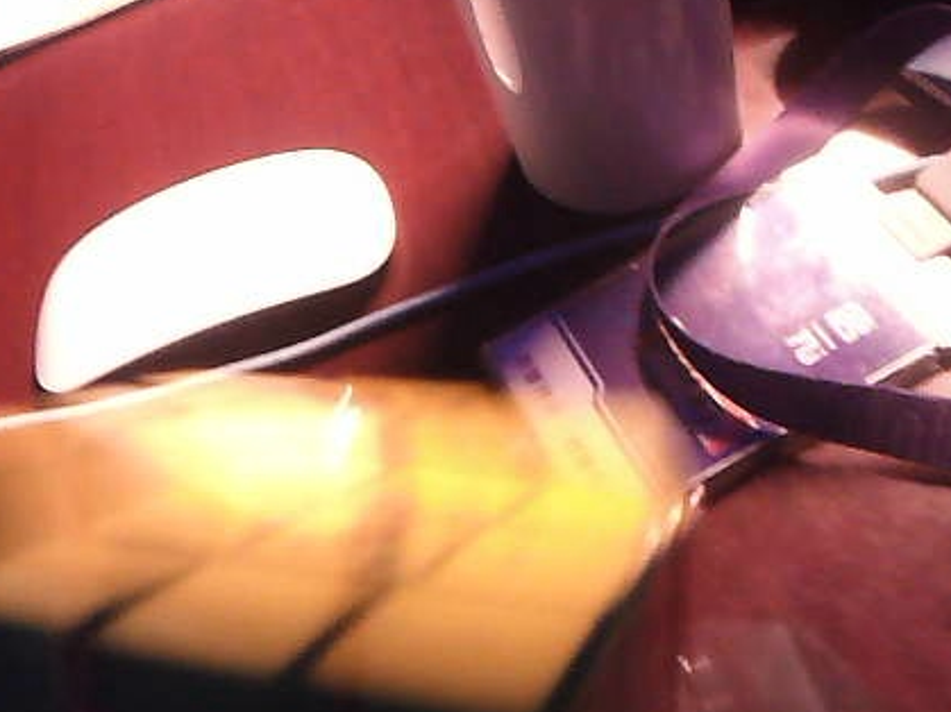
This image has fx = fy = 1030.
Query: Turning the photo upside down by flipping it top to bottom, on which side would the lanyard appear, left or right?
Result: right
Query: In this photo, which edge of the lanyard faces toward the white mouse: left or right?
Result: left
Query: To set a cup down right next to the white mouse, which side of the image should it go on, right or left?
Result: left
